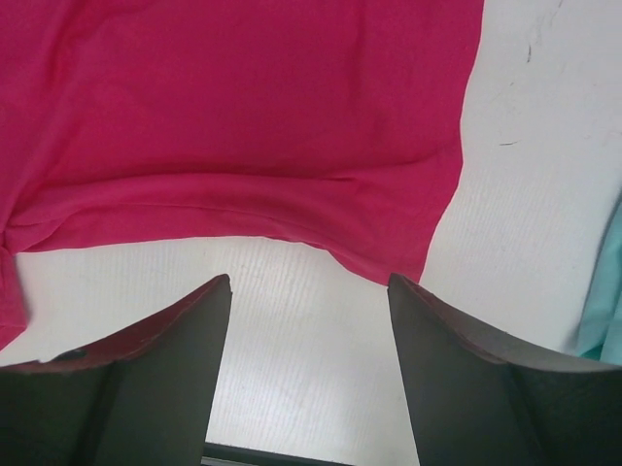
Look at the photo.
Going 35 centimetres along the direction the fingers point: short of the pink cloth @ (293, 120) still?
nope
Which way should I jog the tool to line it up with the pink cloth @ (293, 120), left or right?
left
